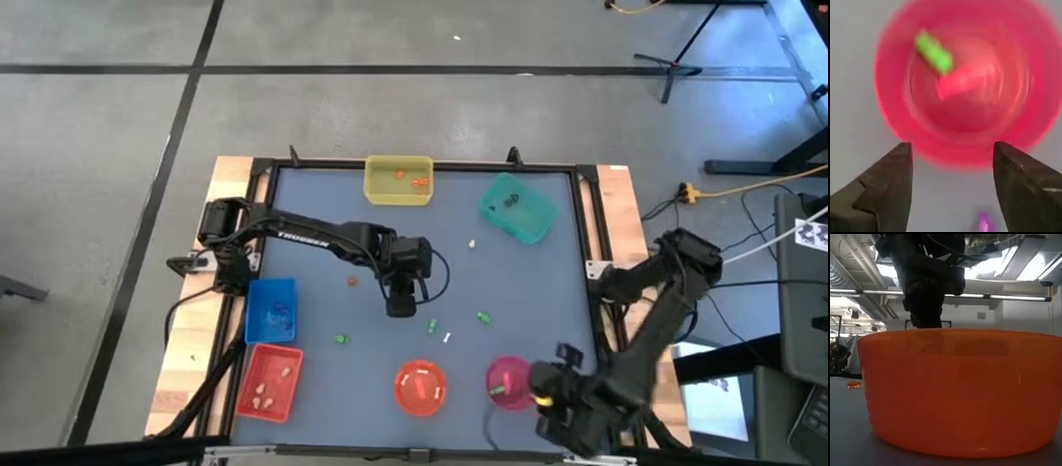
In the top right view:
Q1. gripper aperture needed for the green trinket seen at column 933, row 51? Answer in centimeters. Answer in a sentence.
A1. The green trinket seen at column 933, row 51 is approximately 1.6 centimeters in width.

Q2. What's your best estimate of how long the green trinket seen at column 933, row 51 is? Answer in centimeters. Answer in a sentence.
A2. The length of the green trinket seen at column 933, row 51 is about 3.5 centimeters.

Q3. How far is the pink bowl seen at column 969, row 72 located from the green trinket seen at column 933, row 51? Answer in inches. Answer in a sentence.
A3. Measured in 3D, the distance from the pink bowl seen at column 969, row 72 to the green trinket seen at column 933, row 51 is 1.3 inches.

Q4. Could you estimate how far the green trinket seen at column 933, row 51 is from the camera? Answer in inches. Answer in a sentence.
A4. The estimated depth of the green trinket seen at column 933, row 51 from the camera is 8.0 inches.

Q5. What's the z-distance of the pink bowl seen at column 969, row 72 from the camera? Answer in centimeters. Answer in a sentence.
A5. The camera is separated from the pink bowl seen at column 969, row 72 by 21.5 centimeters.

